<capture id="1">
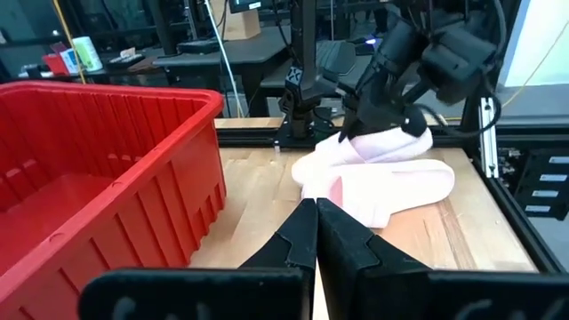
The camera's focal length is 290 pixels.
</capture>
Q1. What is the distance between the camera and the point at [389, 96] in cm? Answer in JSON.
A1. {"result_cm": 39.9}

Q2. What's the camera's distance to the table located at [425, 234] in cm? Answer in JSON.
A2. {"result_cm": 43.9}

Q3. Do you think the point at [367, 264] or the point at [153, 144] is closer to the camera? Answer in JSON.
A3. {"result": "point at [367, 264]"}

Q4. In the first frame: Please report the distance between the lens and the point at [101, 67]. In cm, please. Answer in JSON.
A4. {"result_cm": 207.7}

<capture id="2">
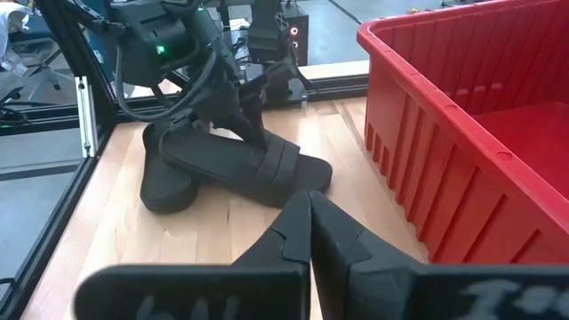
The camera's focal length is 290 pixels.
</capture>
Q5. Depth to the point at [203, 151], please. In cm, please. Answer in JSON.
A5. {"result_cm": 44.1}

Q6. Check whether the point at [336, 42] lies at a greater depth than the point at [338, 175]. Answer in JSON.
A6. {"result": true}

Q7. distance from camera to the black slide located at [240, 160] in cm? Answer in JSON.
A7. {"result_cm": 41.3}

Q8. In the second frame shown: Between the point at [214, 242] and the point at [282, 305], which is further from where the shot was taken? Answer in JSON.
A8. {"result": "point at [214, 242]"}

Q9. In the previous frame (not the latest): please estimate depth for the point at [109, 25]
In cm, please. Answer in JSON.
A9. {"result_cm": 363.1}

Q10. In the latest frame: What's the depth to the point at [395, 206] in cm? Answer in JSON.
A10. {"result_cm": 42.4}

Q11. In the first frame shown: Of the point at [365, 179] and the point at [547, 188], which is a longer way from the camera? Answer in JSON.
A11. {"result": "point at [547, 188]"}

